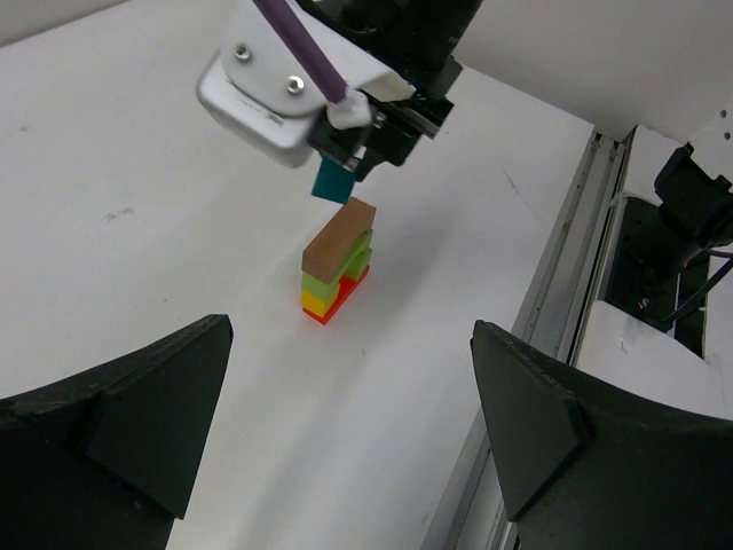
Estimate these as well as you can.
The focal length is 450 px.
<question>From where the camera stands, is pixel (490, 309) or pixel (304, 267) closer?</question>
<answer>I'd say pixel (304, 267).</answer>
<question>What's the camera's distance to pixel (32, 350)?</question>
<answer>I'd estimate 13.6 in.</answer>
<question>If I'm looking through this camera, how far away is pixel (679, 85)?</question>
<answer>Maybe 25.2 in.</answer>
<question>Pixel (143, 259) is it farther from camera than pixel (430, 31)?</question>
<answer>Yes</answer>
